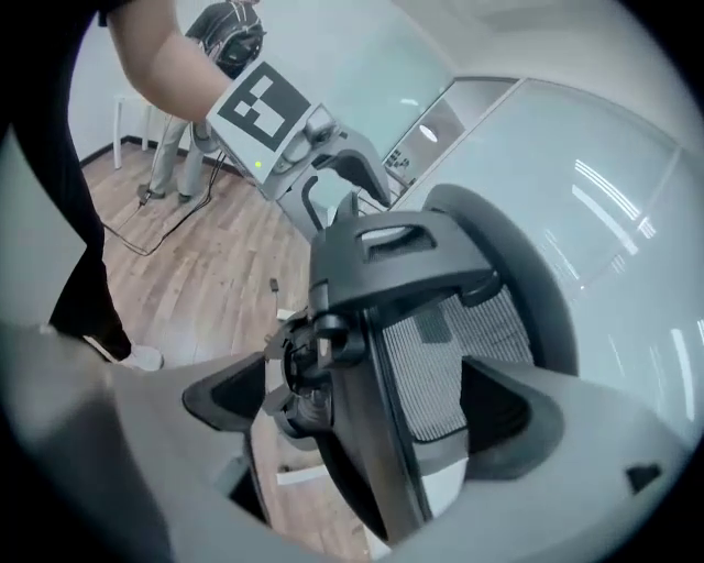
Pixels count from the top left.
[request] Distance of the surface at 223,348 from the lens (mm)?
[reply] 719 mm
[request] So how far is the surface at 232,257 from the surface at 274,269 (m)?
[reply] 0.319 m
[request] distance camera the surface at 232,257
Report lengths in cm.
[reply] 102.7 cm
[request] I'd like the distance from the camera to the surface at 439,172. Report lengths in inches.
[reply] 35.1 in
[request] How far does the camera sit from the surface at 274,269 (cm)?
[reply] 119.6 cm
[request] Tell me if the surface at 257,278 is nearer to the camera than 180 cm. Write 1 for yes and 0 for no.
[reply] 1
